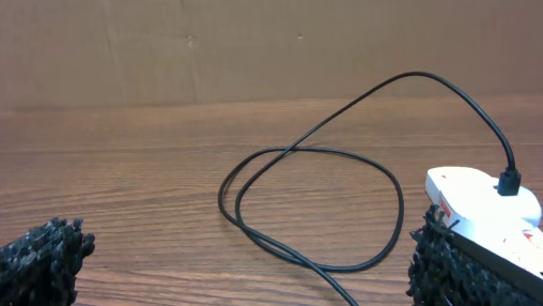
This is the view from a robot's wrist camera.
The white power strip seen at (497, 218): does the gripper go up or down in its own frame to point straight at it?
down
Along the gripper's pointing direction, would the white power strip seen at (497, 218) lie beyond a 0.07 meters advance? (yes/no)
yes
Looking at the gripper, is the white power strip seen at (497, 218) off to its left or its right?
right
